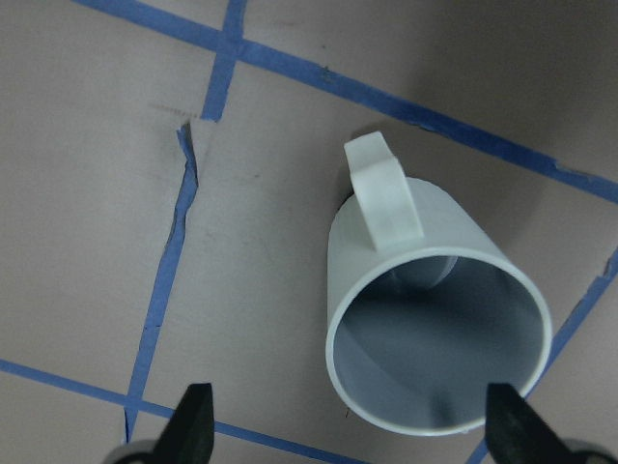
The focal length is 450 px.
Centering the tool tip on the cup at 436,318 calls for a sideways translation of 5.3 cm right.
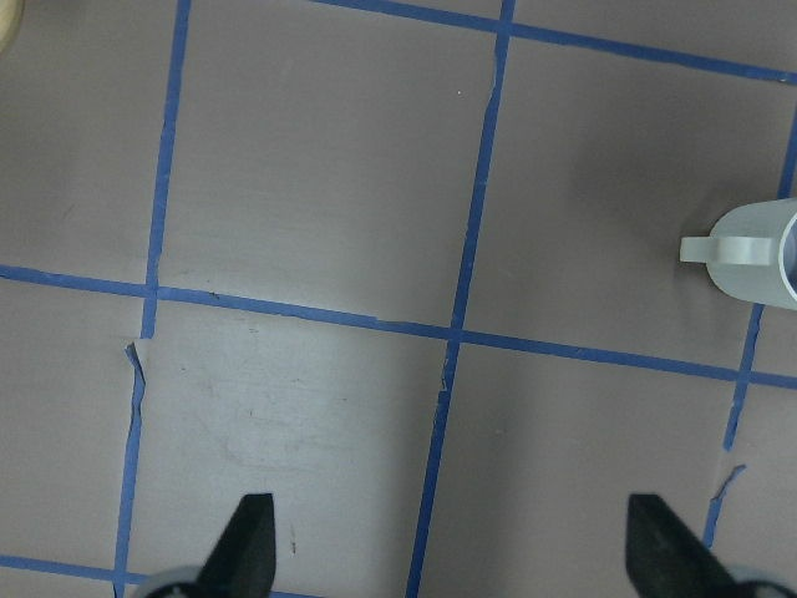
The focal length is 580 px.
Centering the tool tip on the cup at 749,254 calls for a sideways translation of 21.3 cm right.
